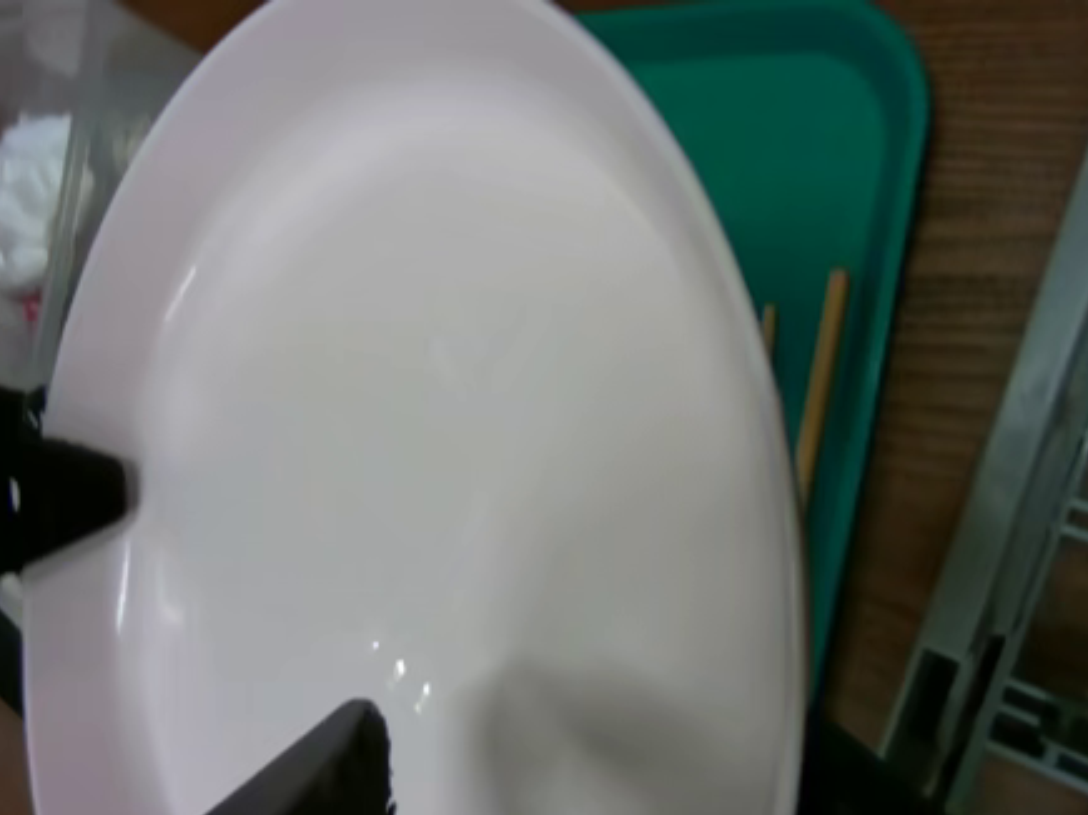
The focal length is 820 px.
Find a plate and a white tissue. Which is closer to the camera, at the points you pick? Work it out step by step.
Plate: at (414, 364), depth ~ 14.8 cm
White tissue: at (18, 196), depth ~ 54.7 cm
Comparison: 14.8 < 54.7
Closer to the camera: plate
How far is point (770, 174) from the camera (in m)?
0.28
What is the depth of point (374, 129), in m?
0.14
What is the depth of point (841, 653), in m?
0.26
